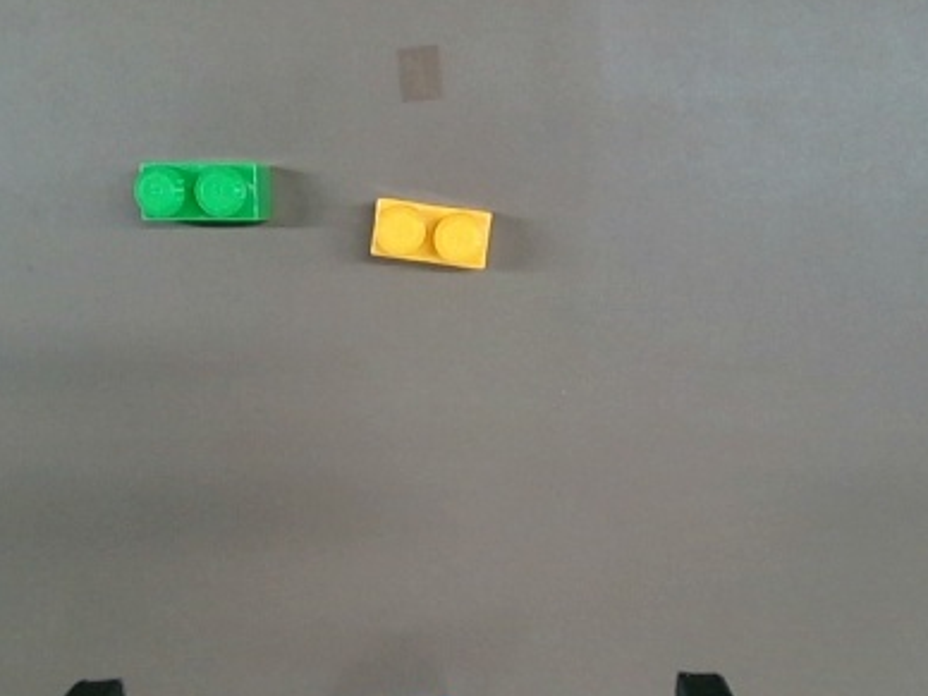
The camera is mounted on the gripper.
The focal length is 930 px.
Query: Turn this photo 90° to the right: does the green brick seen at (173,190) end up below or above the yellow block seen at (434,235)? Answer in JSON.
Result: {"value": "above"}
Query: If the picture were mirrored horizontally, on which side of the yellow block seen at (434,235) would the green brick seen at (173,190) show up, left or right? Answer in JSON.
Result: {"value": "right"}
